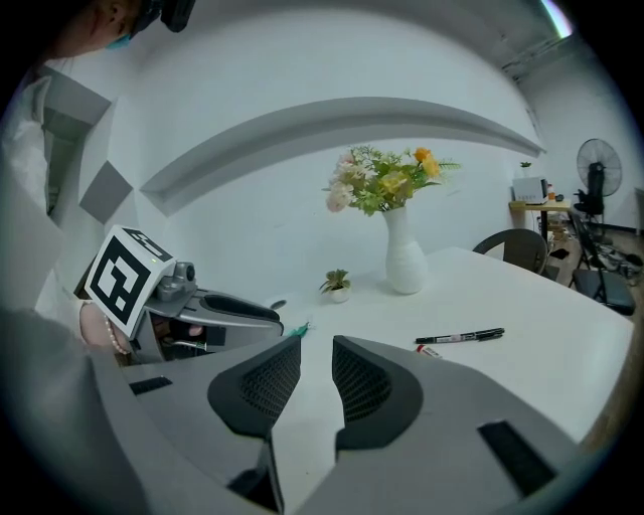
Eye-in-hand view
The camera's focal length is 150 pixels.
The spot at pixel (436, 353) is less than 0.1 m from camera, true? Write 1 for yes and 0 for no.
0
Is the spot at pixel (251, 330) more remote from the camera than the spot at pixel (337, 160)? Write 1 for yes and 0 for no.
0
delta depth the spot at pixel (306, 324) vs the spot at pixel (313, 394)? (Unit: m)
Close to 0.173 m.
